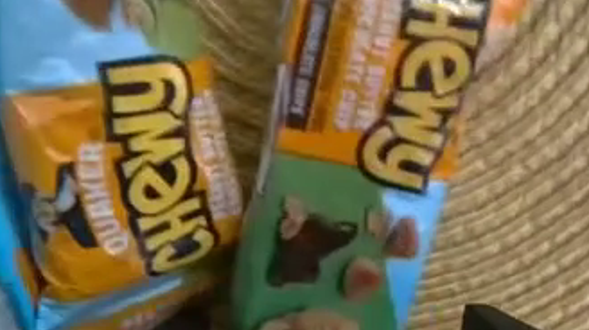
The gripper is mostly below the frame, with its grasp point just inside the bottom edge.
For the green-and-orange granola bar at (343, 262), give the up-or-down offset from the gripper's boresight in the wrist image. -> 1.9 centimetres up.
